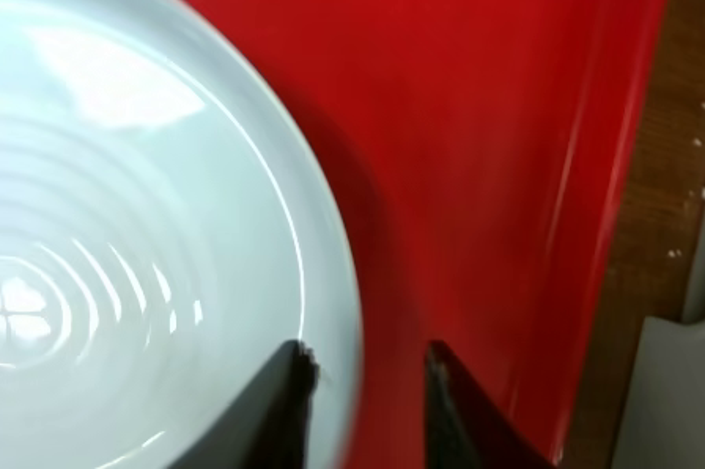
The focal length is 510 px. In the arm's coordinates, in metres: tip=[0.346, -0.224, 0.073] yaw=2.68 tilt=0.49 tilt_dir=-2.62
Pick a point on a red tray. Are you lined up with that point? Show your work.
Red tray: at (442, 22)
Where the gripper would land: (307, 287)
Gap right in the picture ≈ 0.049 m
Gap up in the picture ≈ 0.087 m
Picture right, in the arm's axes = (cos(yaw), sin(yaw)) = (cos(2.68), sin(2.68)) = (-0.895, 0.445)
Picture up, in the arm's axes = (-sin(yaw), cos(yaw)) = (-0.445, -0.895)
Move = gap right * picture right + gap up * picture up = 0.049 * (-0.895, 0.445) + 0.087 * (-0.445, -0.895) = (-0.083, -0.056) m
Target = tip + move = (0.346, -0.224) + (-0.083, -0.056) = (0.263, -0.280) m
Length of the move = sqrt((-0.083)^2 + (-0.056)^2) = 0.100 m
Lined up (within 0.02 m)? 0.100 >= 0.02, so no
